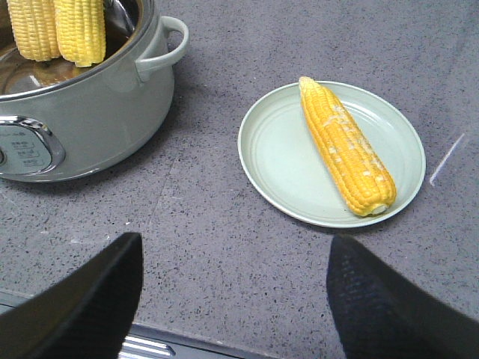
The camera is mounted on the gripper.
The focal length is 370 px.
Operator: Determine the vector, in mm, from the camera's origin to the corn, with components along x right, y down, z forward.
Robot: [115, 14, 344]
